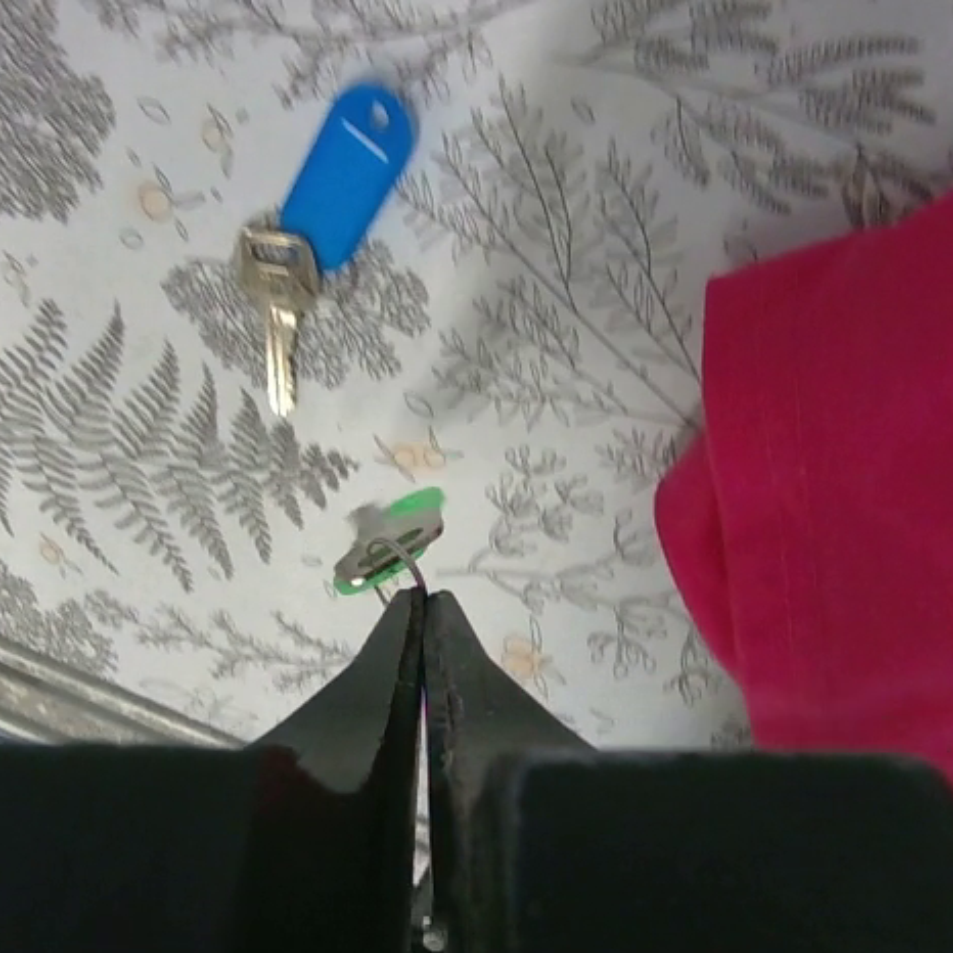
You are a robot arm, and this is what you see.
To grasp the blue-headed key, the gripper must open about 2.1 cm.
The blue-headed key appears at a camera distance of 18.4 cm.
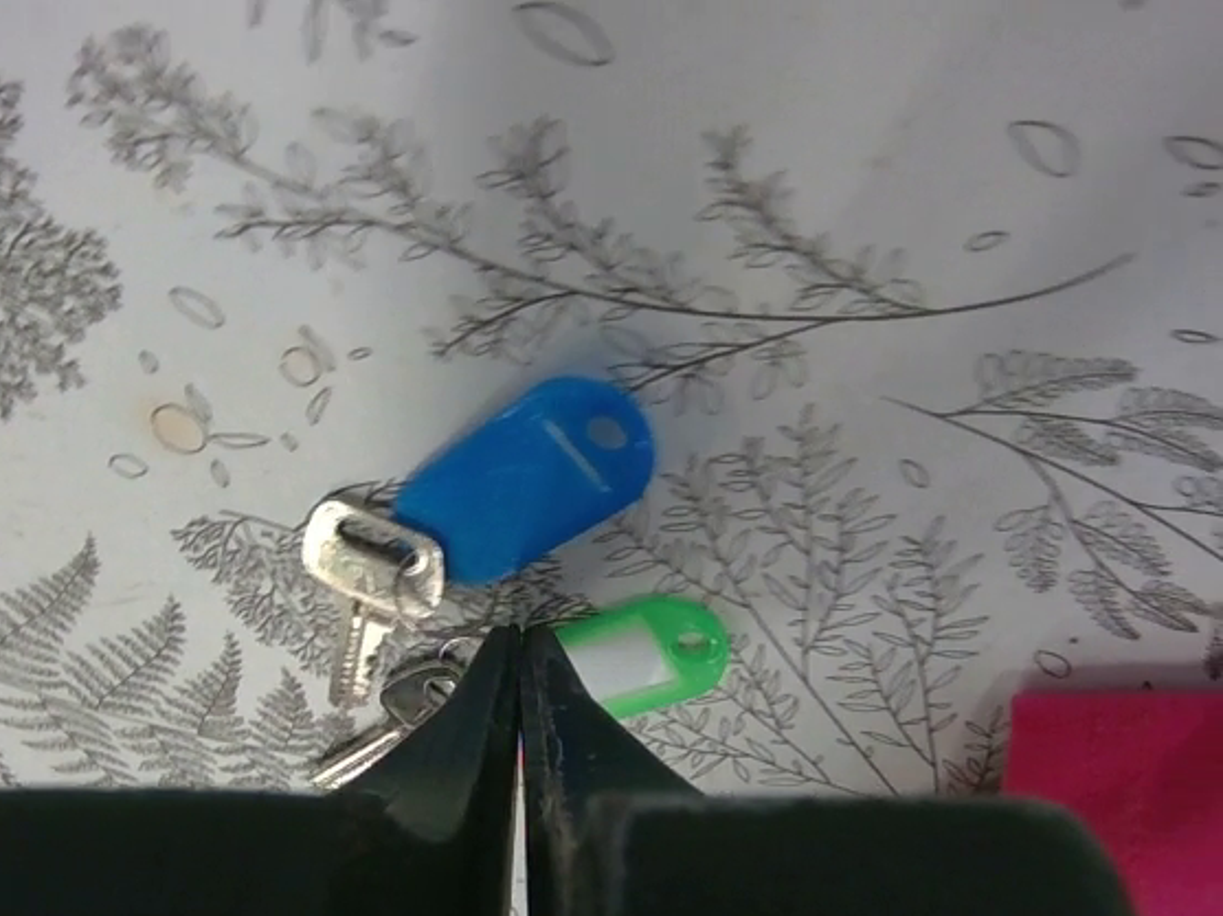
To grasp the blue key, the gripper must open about 2.2 cm.
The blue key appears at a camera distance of 12.3 cm.
